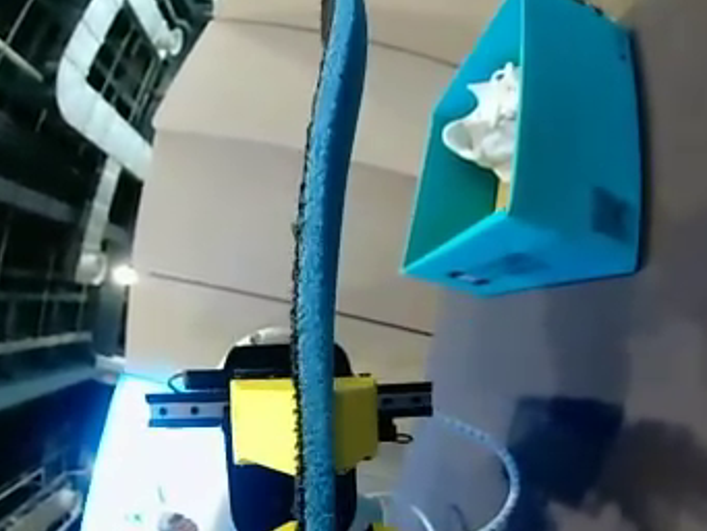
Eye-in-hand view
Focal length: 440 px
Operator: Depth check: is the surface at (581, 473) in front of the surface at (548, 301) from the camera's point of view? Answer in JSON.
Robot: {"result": true}
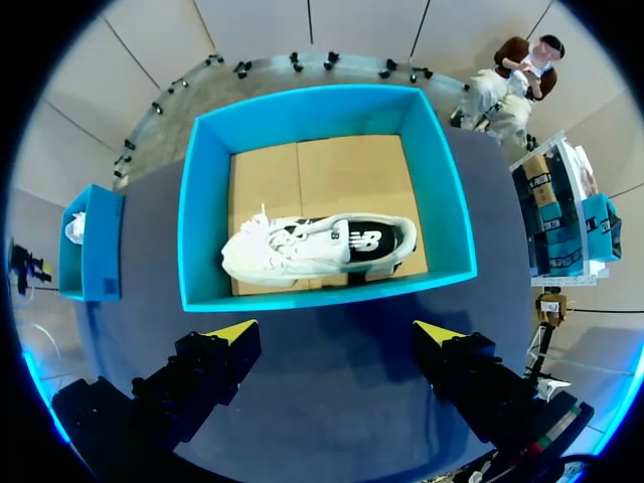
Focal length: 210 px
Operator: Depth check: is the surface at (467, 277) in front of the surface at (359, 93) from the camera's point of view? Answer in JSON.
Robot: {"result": true}
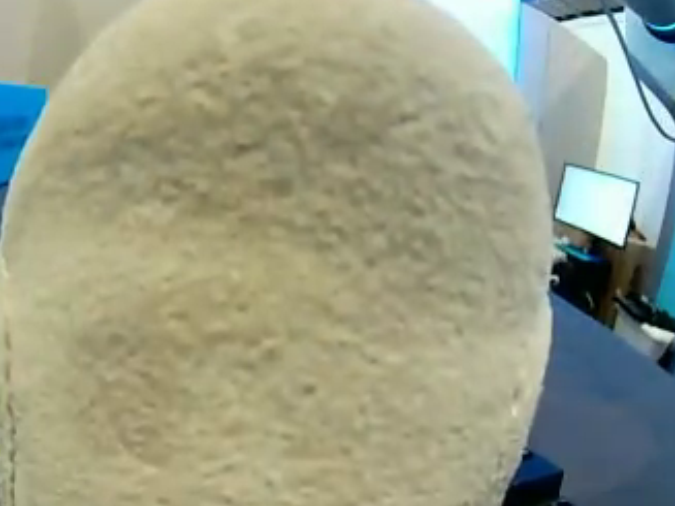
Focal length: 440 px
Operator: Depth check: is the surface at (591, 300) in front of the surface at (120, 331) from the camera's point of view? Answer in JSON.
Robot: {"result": false}
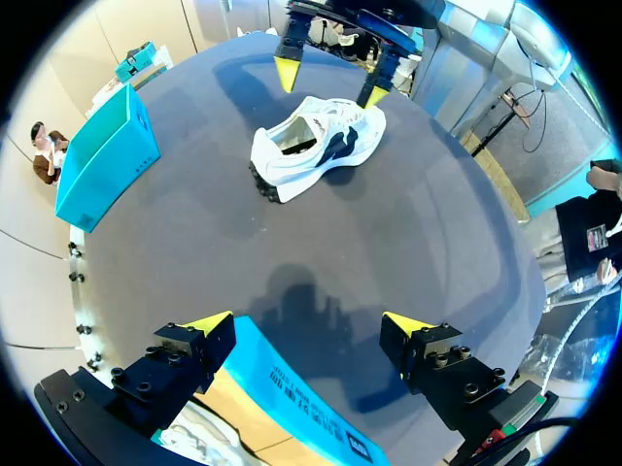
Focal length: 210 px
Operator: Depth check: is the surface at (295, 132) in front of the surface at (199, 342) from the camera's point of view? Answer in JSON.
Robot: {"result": false}
